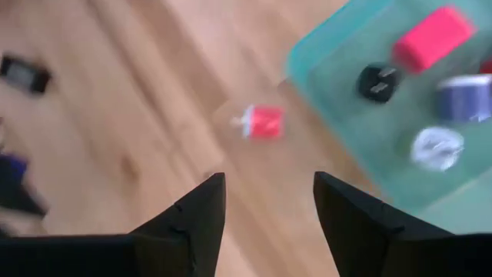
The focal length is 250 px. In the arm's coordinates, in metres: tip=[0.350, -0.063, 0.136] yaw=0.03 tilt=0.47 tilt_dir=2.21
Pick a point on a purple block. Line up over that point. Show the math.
Purple block: pixel (463, 97)
Spot straight below the gripper: (302, 159)
Error right in the picture: about 0.124 m
Error up in the picture: about 0.051 m
Picture right, in the arm's axes = (cos(yaw), sin(yaw)) = (cos(0.03), sin(0.03)) = (1.000, 0.030)
Picture up, in the arm's axes = (-sin(yaw), cos(yaw)) = (-0.030, 1.000)
Move = error right * picture right + error up * picture up = 0.124 * (1.000, 0.030) + 0.051 * (-0.030, 1.000) = (0.122, 0.055) m
New position = tip + move = (0.350, -0.063) + (0.122, 0.055) = (0.472, -0.008) m
Distance to move = sqrt(0.122^2 + 0.055^2) = 0.134 m
Already lined up (within 0.02 m)? 0.134 >= 0.02, so no
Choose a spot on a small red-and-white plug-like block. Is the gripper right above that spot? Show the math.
Small red-and-white plug-like block: pixel (261, 121)
Spot straight below the gripper: (302, 159)
Error right in the picture: about -0.033 m
Error up in the picture: about 0.035 m
Picture right, in the arm's axes = (cos(yaw), sin(yaw)) = (cos(0.03), sin(0.03)) = (1.000, 0.030)
Picture up, in the arm's axes = (-sin(yaw), cos(yaw)) = (-0.030, 1.000)
Move = error right * picture right + error up * picture up = -0.033 * (1.000, 0.030) + 0.035 * (-0.030, 1.000) = (-0.034, 0.034) m
New position = tip + move = (0.350, -0.063) + (-0.034, 0.034) = (0.316, -0.029) m
Distance to move = sqrt((-0.034)^2 + 0.034^2) = 0.048 m
Lined up (within 0.02 m)? 0.048 >= 0.02, so no
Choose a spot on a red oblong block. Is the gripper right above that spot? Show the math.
Red oblong block: pixel (432, 35)
Spot straight below the gripper: (302, 159)
Error right in the picture: about 0.100 m
Error up in the picture: about 0.097 m
Picture right, in the arm's axes = (cos(yaw), sin(yaw)) = (cos(0.03), sin(0.03)) = (1.000, 0.030)
Picture up, in the arm's axes = (-sin(yaw), cos(yaw)) = (-0.030, 1.000)
Move = error right * picture right + error up * picture up = 0.100 * (1.000, 0.030) + 0.097 * (-0.030, 1.000) = (0.097, 0.100) m
New position = tip + move = (0.350, -0.063) + (0.097, 0.100) = (0.447, 0.037) m
Distance to move = sqrt(0.097^2 + 0.100^2) = 0.139 m
Lined up (within 0.02 m)? 0.139 >= 0.02, so no
